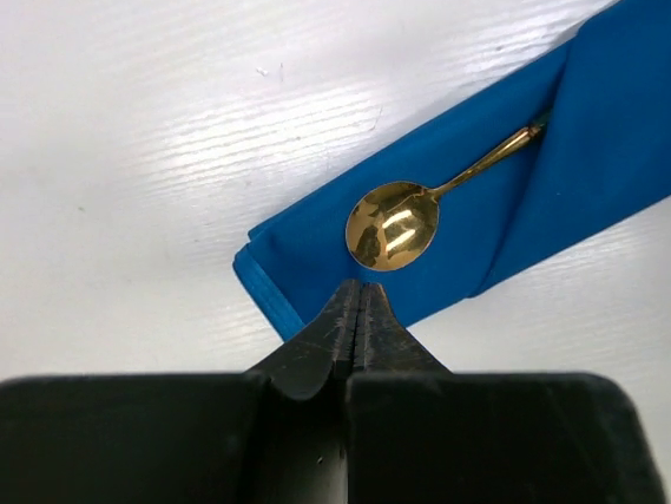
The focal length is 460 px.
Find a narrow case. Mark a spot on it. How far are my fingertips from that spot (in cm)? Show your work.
Where the fingertips would meet: at (362, 289), depth ≈ 14.9 cm
Narrow case: at (613, 115), depth ≈ 18.8 cm
Forward = object depth - fingertip depth = 18.8 - 14.9 = 3.9 cm
Right of the fingertips ≈ 10.1 cm
Down from the fingertips ≈ -6.7 cm
Straight-line distance = sqrt(forward^2 + right^2 + down^2) = sqrt(3.9^2 + 10.1^2 + (-6.7)^2) = 12.7 cm
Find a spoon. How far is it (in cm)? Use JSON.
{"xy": [395, 224], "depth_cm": 21.4}
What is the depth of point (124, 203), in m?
0.236
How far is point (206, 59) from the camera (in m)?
0.216
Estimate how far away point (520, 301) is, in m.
0.240
